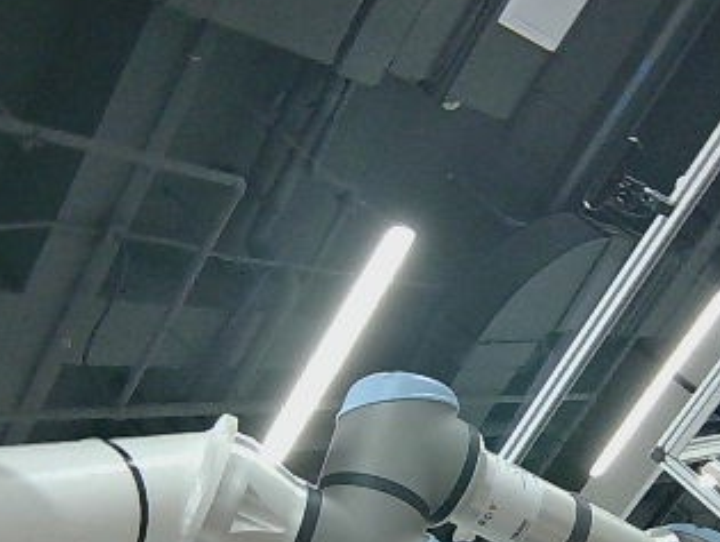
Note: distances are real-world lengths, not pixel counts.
Input: Measure the straight-line distance from pixel column 330, row 488 to pixel column 213, row 476.
Output: 5.3 in
Input: how far away is pixel column 382, row 531 from the camera in this shot
Output: 37.6 in
Input: Judge whether pixel column 213, row 476 lies more than 20 in away from the camera. Write 1 for yes and 0 for no.
Output: 1
Input: What's the depth of pixel column 330, row 488 in this frame?
Output: 39.1 in
Input: Distance from camera to pixel column 373, row 451: does it exceed 80 in? Write 1 for yes and 0 for no.
Output: 0
